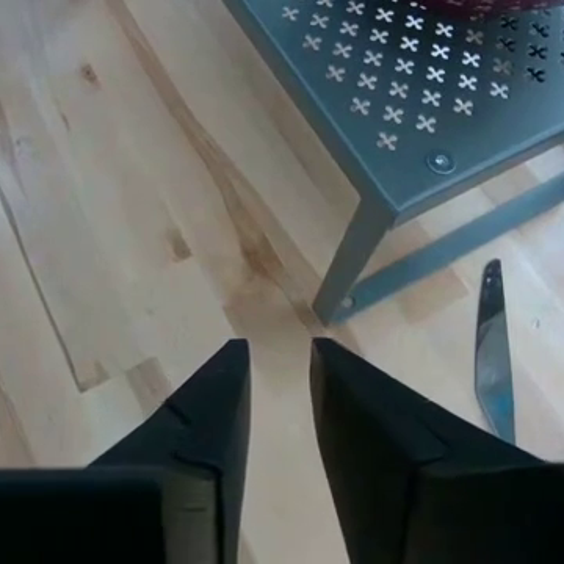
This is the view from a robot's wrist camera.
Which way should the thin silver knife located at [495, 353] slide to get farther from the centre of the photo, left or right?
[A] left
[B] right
B
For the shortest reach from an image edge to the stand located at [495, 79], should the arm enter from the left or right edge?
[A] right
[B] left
A
